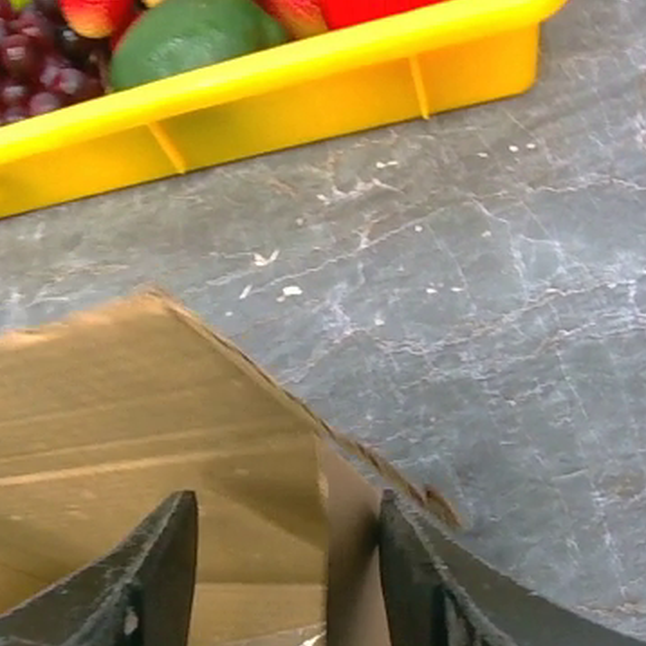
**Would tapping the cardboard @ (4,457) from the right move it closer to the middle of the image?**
no

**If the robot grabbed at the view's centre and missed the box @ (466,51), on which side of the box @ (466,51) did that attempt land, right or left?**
left

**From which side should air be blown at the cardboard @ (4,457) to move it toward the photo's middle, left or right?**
left

